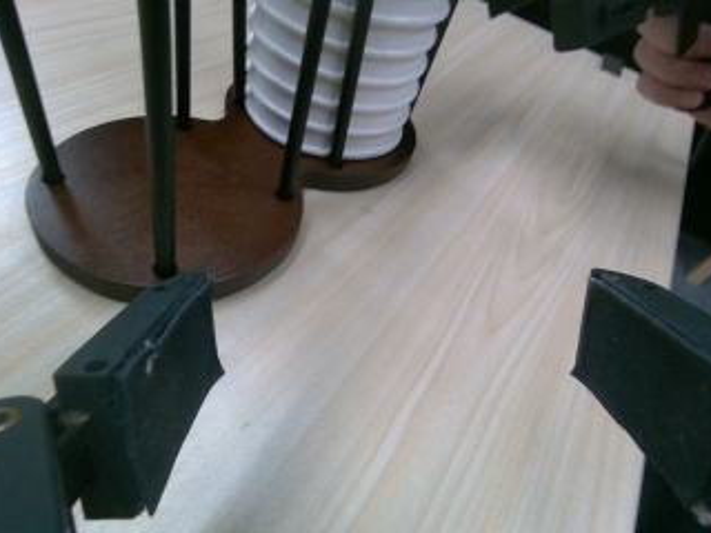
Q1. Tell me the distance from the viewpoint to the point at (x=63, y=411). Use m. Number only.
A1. 0.065

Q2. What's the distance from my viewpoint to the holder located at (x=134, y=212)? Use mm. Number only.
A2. 184

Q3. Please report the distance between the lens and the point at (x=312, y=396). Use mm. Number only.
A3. 165

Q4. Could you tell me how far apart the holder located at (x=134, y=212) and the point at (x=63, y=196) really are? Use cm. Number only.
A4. 2.7

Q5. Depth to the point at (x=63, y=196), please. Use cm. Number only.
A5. 18.1

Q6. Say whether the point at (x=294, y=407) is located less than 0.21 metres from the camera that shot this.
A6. Yes

